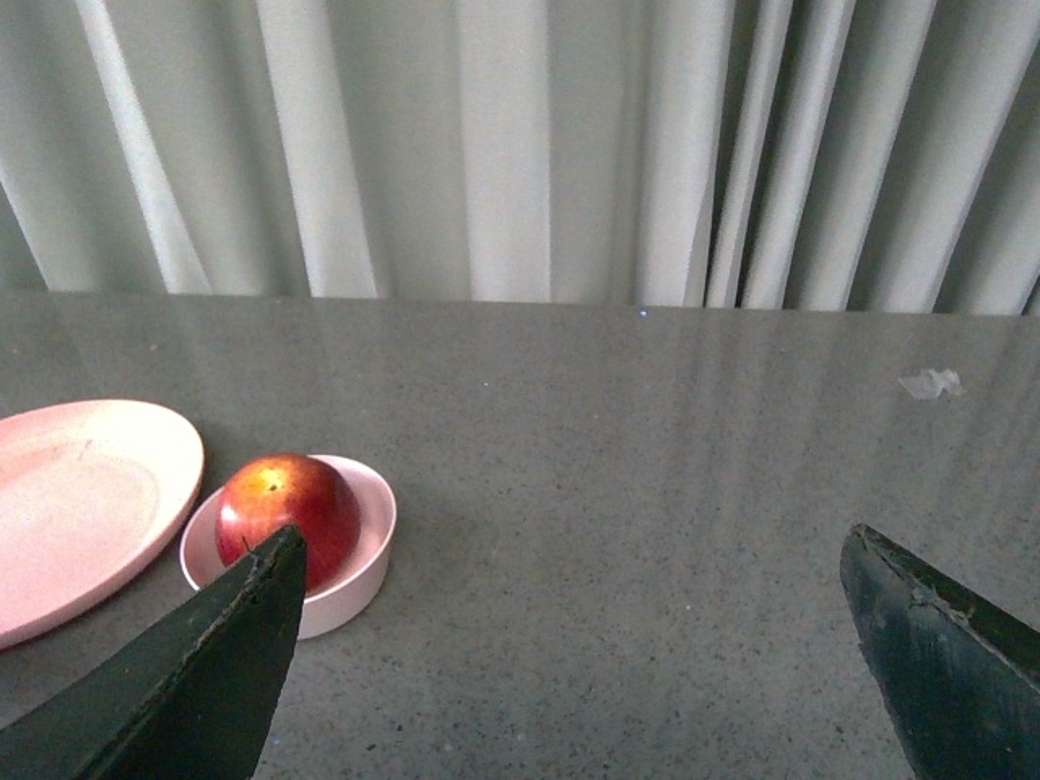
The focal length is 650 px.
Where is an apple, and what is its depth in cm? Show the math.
Pixel: (286, 488)
Edge pixels: (222, 495), (356, 540)
Size in the image = √((356 - 222)² + (540 - 495)²) = 141 px
Actual size ≈ 7.6 cm
Depth = focal length · actual size / size in the image = 650 · 7.6 / 141 = 35.0 cm
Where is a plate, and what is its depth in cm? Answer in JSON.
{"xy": [99, 475], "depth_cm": 46.7}
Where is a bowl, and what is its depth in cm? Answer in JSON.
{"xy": [333, 605], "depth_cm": 34.5}
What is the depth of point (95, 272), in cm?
77.4
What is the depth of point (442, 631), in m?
0.36
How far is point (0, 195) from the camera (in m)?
0.70
